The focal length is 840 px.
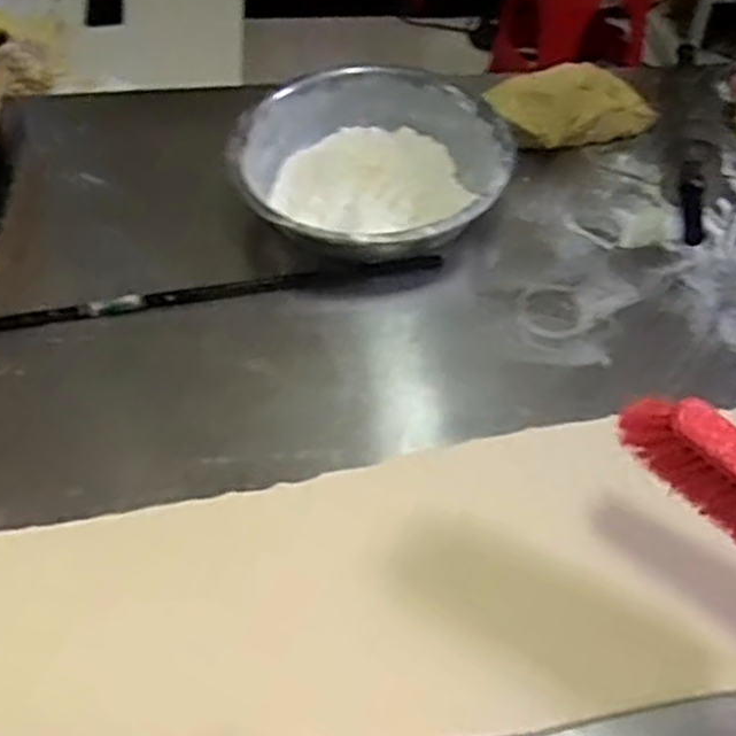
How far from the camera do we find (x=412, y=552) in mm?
830

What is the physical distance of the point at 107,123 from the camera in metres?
1.269

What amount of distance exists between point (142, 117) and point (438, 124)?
0.460 m

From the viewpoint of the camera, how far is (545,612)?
81.7 centimetres

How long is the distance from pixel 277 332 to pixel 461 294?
236 millimetres

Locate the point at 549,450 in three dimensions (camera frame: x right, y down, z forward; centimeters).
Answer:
(19.1, 8.6, 87.2)

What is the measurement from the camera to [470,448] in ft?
2.845

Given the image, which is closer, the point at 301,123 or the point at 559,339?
the point at 559,339

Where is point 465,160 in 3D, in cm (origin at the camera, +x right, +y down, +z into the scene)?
(13.8, -29.5, 115.9)

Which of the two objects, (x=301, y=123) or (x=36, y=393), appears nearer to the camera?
(x=36, y=393)

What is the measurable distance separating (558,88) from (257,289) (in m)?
0.542

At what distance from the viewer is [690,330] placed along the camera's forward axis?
3.283ft

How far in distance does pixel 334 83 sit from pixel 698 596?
815mm

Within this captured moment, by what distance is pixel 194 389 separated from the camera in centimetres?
98.4

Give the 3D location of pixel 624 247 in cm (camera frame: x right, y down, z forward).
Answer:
(34.6, -16.3, 109.3)

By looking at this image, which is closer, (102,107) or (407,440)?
(407,440)

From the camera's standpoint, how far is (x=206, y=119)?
1.317 m

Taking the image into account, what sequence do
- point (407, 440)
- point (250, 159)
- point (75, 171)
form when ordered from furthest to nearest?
point (75, 171)
point (250, 159)
point (407, 440)

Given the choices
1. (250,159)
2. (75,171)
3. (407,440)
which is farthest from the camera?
(75,171)

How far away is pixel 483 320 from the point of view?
1.018m

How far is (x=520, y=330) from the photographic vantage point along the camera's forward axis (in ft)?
3.288

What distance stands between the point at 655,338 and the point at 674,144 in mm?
292

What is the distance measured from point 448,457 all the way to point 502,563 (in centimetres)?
11.6
